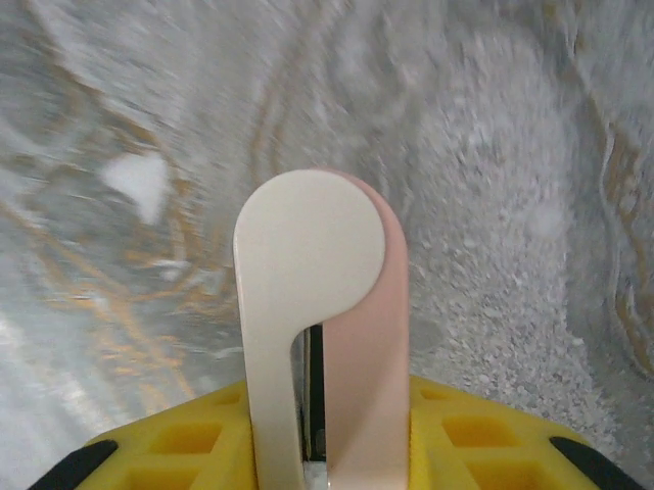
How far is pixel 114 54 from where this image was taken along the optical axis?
120mm

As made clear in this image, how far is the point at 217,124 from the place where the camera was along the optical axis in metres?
0.12

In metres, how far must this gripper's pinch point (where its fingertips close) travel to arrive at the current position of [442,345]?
0.05

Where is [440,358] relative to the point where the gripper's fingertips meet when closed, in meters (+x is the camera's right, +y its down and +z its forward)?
(0.034, 0.000, 0.030)

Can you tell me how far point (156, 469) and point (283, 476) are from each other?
0.074 feet

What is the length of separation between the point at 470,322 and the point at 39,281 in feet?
0.42

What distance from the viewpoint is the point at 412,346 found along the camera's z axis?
0.401 feet

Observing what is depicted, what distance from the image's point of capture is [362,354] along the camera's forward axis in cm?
6.9

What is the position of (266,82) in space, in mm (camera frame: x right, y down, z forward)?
(-19, -51, 123)

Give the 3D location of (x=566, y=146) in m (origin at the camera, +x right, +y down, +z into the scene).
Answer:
(0.078, -0.032, 0.129)

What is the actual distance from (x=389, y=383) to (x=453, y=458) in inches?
0.63

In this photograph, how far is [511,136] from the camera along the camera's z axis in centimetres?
12.8

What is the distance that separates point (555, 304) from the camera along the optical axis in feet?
0.41

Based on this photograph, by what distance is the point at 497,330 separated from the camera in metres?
0.12

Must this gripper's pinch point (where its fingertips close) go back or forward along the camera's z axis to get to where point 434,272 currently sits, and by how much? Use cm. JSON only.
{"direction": "forward", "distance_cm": 3.1}

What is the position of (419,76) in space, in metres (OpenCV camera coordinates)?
(0.029, -0.054, 0.127)

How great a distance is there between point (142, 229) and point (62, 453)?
0.07 m

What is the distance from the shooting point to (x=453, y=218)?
12.5 cm

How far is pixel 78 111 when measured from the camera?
11.8cm

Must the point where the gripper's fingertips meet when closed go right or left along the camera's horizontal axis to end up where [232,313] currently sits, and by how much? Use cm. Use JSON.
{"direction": "left", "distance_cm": 3.0}

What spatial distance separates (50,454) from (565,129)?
18.6 cm

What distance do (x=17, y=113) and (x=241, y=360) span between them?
0.10 meters
